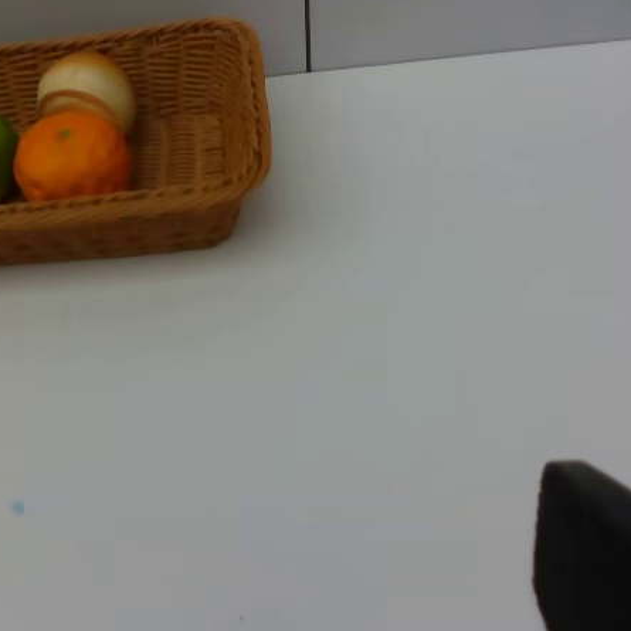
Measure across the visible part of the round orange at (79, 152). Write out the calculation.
Actual size ≈ 7.2 cm
Opposite edges: (14, 160), (127, 147)
Size in pixels = √((127 − 14)² + (160 − 147)²) = 114 px
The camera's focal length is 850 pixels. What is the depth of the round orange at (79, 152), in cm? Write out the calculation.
Depth = focal length × actual size / size in pixels = 850 × 7.2 / 114 = 53.7 cm
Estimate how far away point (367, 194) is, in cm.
57.3
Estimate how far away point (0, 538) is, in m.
0.421
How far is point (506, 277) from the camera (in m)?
0.506
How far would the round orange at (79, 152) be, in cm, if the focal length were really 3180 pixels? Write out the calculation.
Depth = focal length × actual size / size in pixels = 3180 × 7.2 / 114 = 200.8 cm
